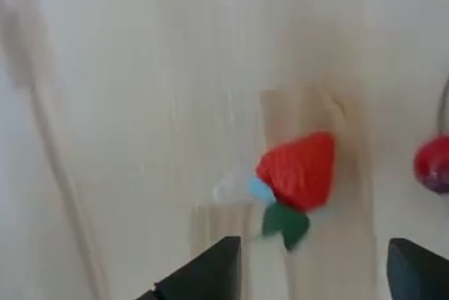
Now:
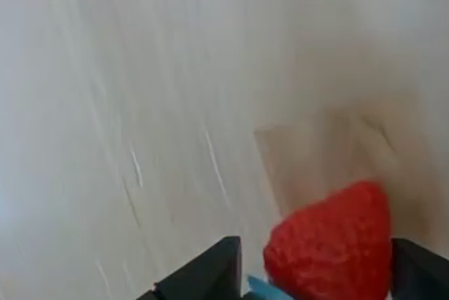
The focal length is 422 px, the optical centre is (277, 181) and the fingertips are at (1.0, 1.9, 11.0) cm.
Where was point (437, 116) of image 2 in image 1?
[375, 98]
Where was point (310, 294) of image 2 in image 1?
[281, 193]
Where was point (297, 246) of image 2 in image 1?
[277, 167]
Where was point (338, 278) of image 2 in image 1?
[298, 188]
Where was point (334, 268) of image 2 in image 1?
[297, 182]
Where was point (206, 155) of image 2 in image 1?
[226, 103]
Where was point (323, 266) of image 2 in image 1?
[291, 181]
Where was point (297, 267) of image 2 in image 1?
[275, 179]
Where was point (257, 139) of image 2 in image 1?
[260, 96]
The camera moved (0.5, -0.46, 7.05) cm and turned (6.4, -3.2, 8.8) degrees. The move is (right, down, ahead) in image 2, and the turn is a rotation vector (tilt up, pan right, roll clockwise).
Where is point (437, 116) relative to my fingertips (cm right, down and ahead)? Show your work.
In image 1: (375, 98)
Lens distortion: small
With the camera's turn undone = (375, 98) rotated by (-6.4, 3.2, -8.8) degrees = (388, 129)
Shift in x = 388 - 437 = -49 px
Pixels from centre = 388 - 277 = 111 px
Depth = (focal length * move right - pixels from centre * move ahead) / shift = (422 * 0.5 - 111 * 7.05) / (-49) = (211 - 782.55) / (-49) = -571.55 / (-49) = 11.7 cm
Right of the camera = (x - centre x) * depth / focal length = (437 - 277) * 11.7 / 422 = 4.4 cm
Down from the camera = (y - centre y) * depth / focal length = (116 - 181) * 11.7 / 422 = -1.8 cm
Offset = (right, down, depth) - fingertips = (4.4, -1.8, 11.7) - (1.0, 1.9, 11.0) = (3.4, -3.7, 0.7) cm
Would the fingertips close on that exact spot? no
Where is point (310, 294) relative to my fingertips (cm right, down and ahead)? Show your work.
In image 1: (281, 193)
Lens distortion: small
With the camera's turn undone = (281, 193) rotated by (-6.4, 3.2, -8.8) degrees = (310, 238)
Shift in y = 238 - 294 = -56 px
Pixels from centre = 238 - 181 = 57 px
Depth = (focal length * move down - pixels from centre * move ahead) / shift = (422 * (-0.46) - 57 * 7.05) / (-56) = (-194.12 - 401.85) / (-56) = -595.97 / (-56) = 10.6 cm
Right of the camera = (x - centre x) * depth / focal length = (310 - 277) * 10.6 / 422 = 0.8 cm
Down from the camera = (y - centre y) * depth / focal length = (294 - 181) * 10.6 / 422 = 2.8 cm
Offset = (right, down, depth) - fingertips = (0.8, 2.8, 10.6) - (1.0, 1.9, 11.0) = (-0.2, 0.9, -0.4) cm
Would the fingertips close on that exact spot? yes
